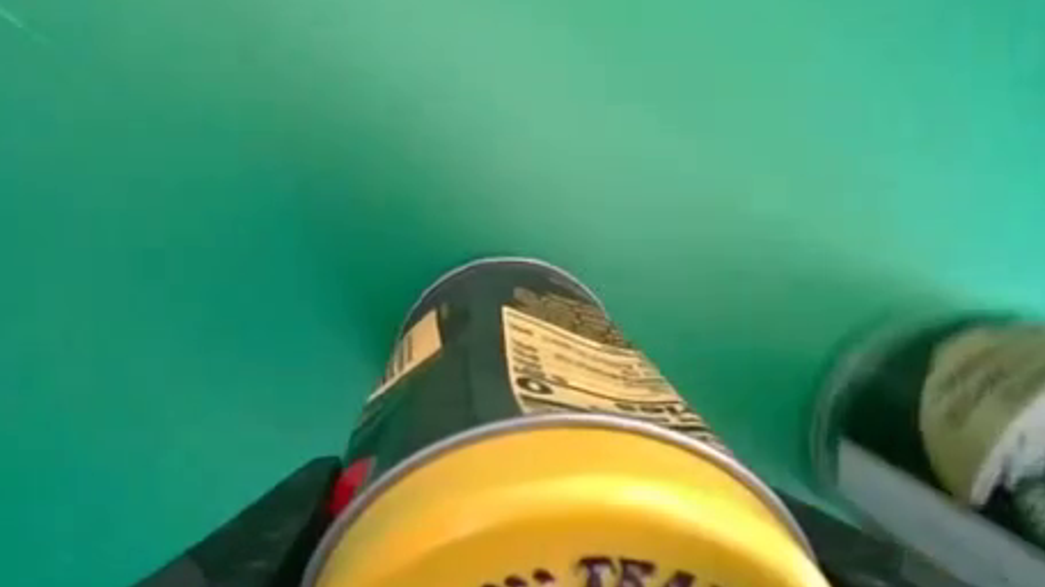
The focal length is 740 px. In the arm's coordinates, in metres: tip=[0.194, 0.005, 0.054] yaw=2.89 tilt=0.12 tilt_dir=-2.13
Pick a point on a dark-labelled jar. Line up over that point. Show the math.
Dark-labelled jar: pixel (1009, 445)
Where the gripper would land: (527, 492)
Gap right in the picture ≈ 0.091 m
Gap up in the picture ≈ -0.002 m
Picture right, in the arm's axes = (cos(yaw), sin(yaw)) = (cos(2.89), sin(2.89)) = (-0.969, 0.249)
Picture up, in the arm's axes = (-sin(yaw), cos(yaw)) = (-0.249, -0.969)
Move = gap right · picture right + gap up · picture up = 0.091 · (-0.969, 0.249) + (-0.002) · (-0.249, -0.969) = (-0.088, 0.025) m
Target = tip + move = (0.194, 0.005) + (-0.088, 0.025) = (0.106, 0.030) m
Distance to move = √((-0.088)² + 0.025²) = 0.091 m
Lined up before the move (within 0.02 m)? 0.091 ≥ 0.02, so no
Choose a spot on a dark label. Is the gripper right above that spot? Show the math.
Dark label: pixel (470, 374)
Where the gripper would land: (527, 492)
Gap right in the picture ≈ -0.010 m
Gap up in the picture ≈ 0.023 m
Picture right, in the arm's axes = (cos(yaw), sin(yaw)) = (cos(2.89), sin(2.89)) = (-0.969, 0.249)
Picture up, in the arm's axes = (-sin(yaw), cos(yaw)) = (-0.249, -0.969)
Move = gap right · picture right + gap up · picture up = -0.010 · (-0.969, 0.249) + 0.023 · (-0.249, -0.969) = (0.004, -0.025) m
Target = tip + move = (0.194, 0.005) + (0.004, -0.025) = (0.198, -0.020) m
Distance to move = √(0.004² + (-0.025)²) = 0.025 m
Lined up (within 0.02 m)? 0.025 ≥ 0.02, so no
